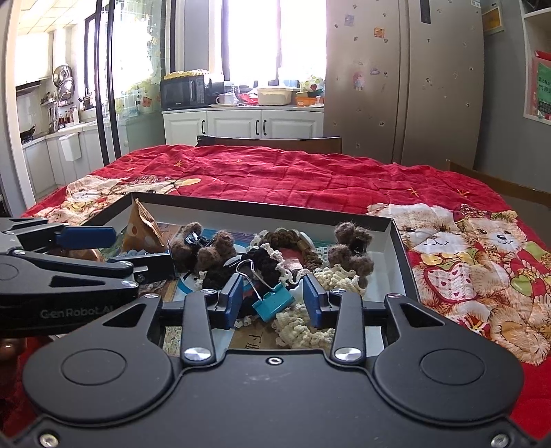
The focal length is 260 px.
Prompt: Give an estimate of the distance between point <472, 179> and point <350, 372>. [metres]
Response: 0.624

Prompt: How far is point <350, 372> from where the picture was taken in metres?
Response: 0.049

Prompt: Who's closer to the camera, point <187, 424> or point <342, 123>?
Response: point <187, 424>

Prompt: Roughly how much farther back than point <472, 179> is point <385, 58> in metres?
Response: 0.570

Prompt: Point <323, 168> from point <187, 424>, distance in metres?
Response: 0.492

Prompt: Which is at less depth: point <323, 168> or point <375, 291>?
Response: point <375, 291>

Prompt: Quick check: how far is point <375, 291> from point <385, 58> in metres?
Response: 1.301

